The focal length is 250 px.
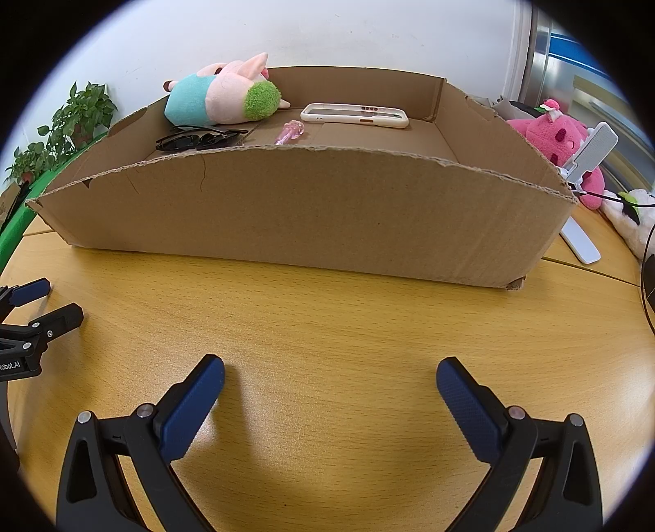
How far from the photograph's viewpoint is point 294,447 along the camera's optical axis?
0.290 feet

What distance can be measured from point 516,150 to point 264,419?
0.740 ft

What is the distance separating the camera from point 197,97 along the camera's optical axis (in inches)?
9.74

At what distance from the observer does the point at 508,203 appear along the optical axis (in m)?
0.080

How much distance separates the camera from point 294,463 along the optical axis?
84 millimetres

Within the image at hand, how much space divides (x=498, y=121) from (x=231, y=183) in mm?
207

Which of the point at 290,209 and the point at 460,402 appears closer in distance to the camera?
the point at 460,402

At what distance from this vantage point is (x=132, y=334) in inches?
4.56

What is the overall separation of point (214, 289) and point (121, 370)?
3.10 inches

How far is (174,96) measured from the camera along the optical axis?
244 mm

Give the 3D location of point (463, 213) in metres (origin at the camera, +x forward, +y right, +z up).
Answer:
(0.089, 0.055, 0.029)

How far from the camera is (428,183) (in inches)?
3.19

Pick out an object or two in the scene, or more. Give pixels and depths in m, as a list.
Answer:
- yellow wood-grain bench (328,327): 0.121 m
- teal-pink-green plush toy (221,100): 0.250 m
- white phone case (354,115): 0.287 m

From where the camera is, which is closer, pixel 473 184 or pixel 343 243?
pixel 473 184

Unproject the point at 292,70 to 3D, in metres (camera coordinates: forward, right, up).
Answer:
(0.265, -0.053, 0.308)

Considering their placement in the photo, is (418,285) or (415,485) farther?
(418,285)

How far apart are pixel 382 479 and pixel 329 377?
5.2cm

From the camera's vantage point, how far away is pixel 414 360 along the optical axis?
111 millimetres
